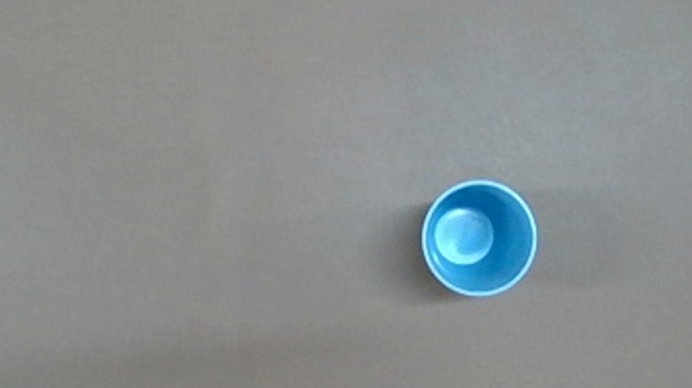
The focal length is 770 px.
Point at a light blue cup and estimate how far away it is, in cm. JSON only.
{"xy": [478, 227], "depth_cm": 62.2}
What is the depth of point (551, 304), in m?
0.629
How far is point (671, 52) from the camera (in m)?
0.603
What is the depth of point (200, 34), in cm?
61.5
